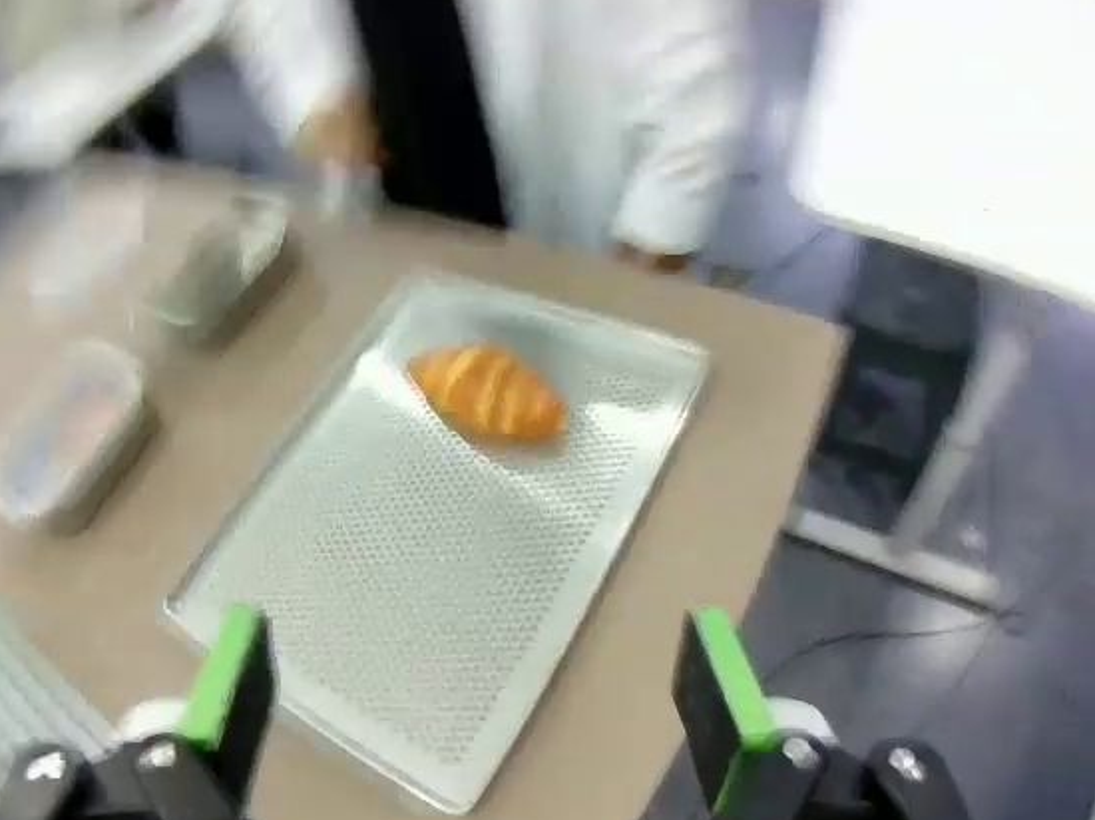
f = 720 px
Figure out the length of the croissant.
A. 7.3 centimeters B. 10.7 centimeters
B
Looking at the croissant, how wide is it?
A. 4.1 centimeters B. 2.4 centimeters C. 7.2 centimeters D. 12.5 centimeters
C
